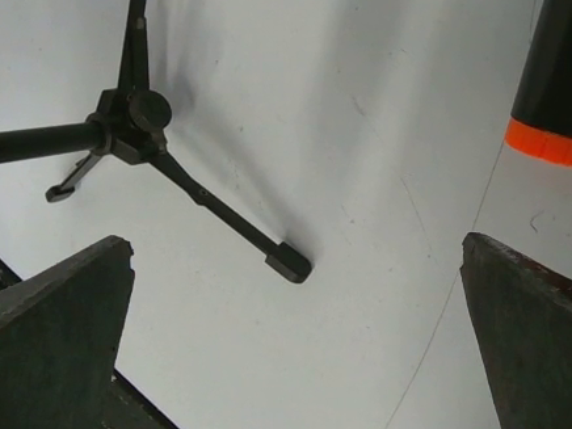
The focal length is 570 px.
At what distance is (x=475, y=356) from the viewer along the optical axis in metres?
0.242

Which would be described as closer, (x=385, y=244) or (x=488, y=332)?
(x=488, y=332)

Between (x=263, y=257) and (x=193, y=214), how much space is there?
54mm

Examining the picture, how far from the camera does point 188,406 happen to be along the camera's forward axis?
367 mm

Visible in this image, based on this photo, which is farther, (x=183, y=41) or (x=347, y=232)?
(x=183, y=41)

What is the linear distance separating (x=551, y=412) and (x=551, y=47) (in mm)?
121

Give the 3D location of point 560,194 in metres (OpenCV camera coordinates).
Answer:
(0.102, -0.007, 0.207)

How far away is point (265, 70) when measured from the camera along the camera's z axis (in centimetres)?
27.7

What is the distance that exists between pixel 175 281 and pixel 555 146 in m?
0.241

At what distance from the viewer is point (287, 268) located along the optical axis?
282 mm

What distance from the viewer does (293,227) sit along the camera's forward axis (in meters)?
0.287

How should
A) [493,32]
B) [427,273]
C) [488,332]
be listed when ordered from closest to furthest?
[488,332] → [493,32] → [427,273]

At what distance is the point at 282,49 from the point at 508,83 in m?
0.108

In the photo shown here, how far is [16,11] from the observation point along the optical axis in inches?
15.61

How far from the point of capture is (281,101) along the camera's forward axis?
0.275 metres

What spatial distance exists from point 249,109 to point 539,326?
21.0cm

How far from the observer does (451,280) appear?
24.0 centimetres

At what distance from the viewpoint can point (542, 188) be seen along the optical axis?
0.210 metres

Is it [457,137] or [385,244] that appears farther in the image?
[385,244]

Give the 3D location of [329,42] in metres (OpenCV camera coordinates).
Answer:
(0.020, -0.078, 0.252)

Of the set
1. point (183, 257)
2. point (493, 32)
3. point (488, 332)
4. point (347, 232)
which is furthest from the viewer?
point (183, 257)

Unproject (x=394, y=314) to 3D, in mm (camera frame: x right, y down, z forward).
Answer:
(50, 45, 262)
